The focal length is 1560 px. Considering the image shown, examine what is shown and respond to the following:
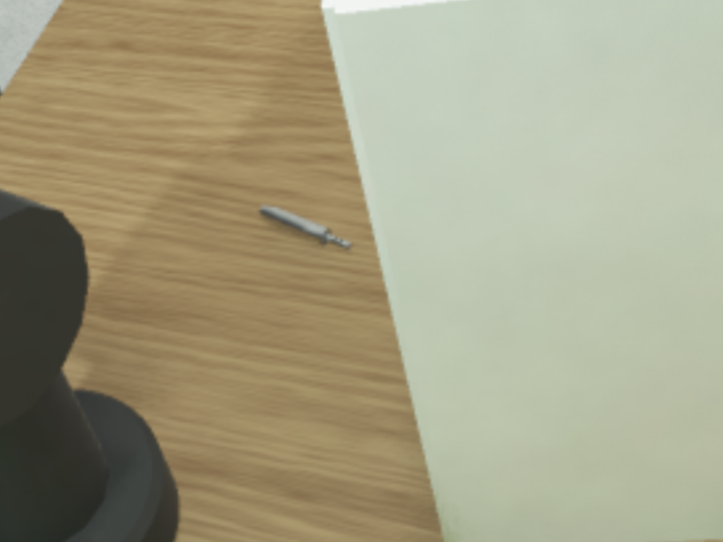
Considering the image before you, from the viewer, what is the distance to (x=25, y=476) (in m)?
0.579

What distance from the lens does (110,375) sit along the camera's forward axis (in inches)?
27.96

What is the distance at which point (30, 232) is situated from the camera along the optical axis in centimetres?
51.0

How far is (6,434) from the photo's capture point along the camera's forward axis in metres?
0.560

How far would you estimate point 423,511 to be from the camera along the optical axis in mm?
640

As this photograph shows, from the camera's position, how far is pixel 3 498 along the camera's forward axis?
1.917 feet

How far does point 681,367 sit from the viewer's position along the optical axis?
0.527 meters
